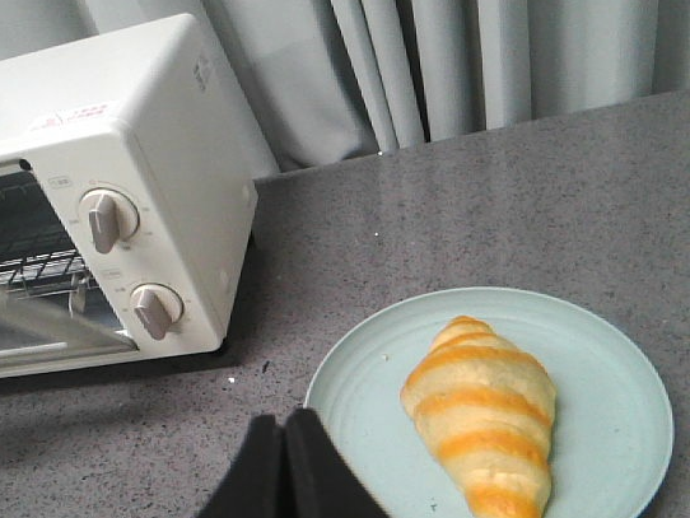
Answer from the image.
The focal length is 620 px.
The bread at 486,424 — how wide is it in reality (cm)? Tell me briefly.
I'd put it at 8.0 centimetres.

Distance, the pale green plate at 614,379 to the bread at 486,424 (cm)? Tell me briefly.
I'd say 9.7 centimetres.

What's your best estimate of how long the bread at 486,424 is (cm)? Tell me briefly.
Probably 11.7 centimetres.

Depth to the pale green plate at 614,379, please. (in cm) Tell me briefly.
I'd say 36.9 centimetres.

